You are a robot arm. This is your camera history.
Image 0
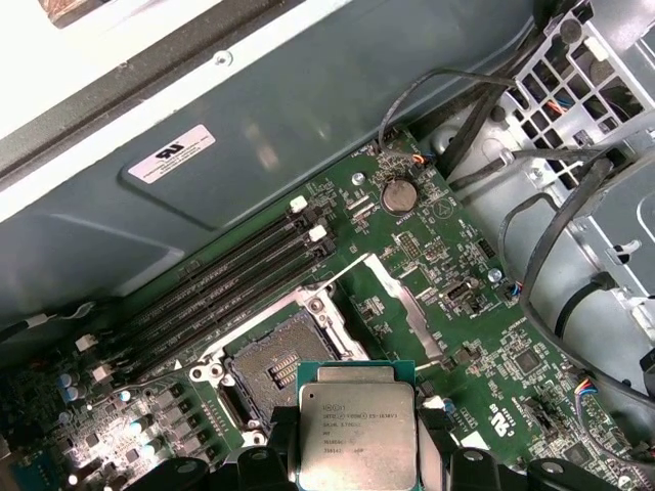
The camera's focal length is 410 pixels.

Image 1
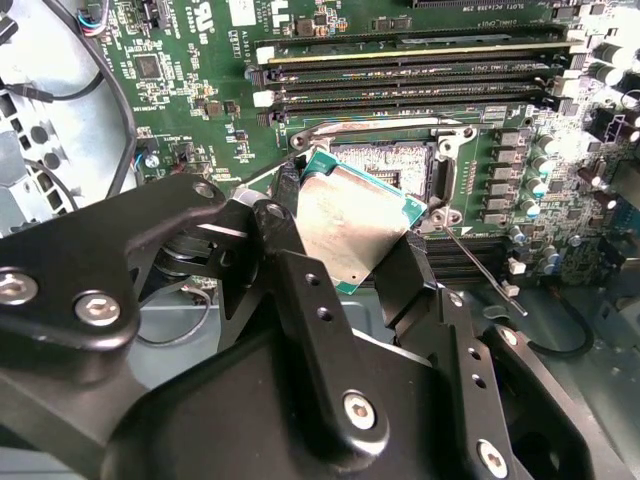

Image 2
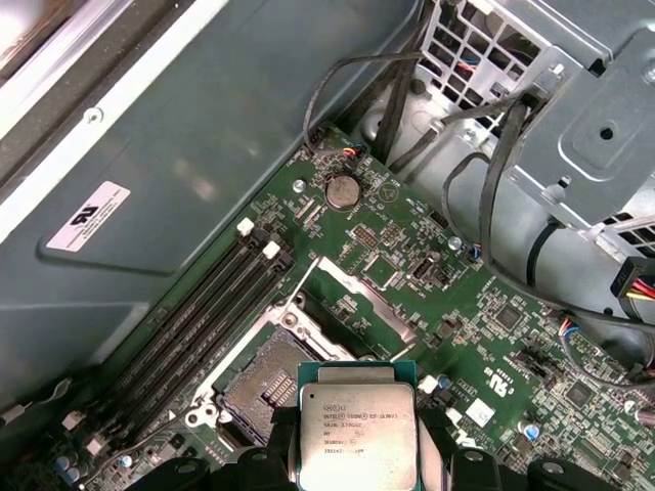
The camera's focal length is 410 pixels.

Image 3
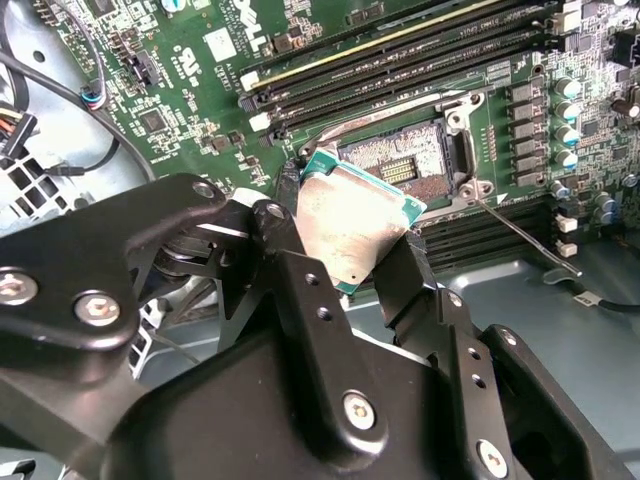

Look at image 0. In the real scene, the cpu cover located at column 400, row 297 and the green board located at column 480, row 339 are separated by 0.053 m, point to point.
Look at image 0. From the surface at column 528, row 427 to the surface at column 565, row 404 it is 0.025 m.
